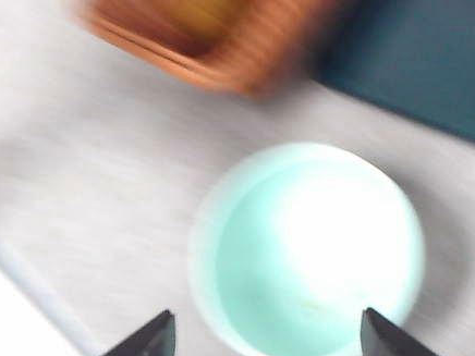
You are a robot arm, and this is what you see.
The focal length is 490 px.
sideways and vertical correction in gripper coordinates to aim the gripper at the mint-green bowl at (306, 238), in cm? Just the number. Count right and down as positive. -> 2.6, 6.3
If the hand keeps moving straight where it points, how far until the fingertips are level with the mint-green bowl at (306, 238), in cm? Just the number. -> 18.8
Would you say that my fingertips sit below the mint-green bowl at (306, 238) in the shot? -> yes
